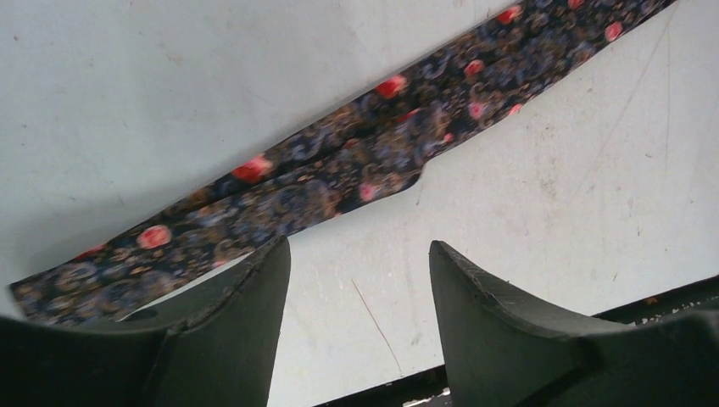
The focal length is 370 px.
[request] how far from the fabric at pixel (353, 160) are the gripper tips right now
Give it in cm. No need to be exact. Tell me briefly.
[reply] Something like 7 cm.
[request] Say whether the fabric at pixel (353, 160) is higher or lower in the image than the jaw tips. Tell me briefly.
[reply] The fabric at pixel (353, 160) is higher in the image.
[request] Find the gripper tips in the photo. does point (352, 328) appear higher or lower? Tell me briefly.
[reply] In the photo, point (352, 328) appears lower than the gripper tips.
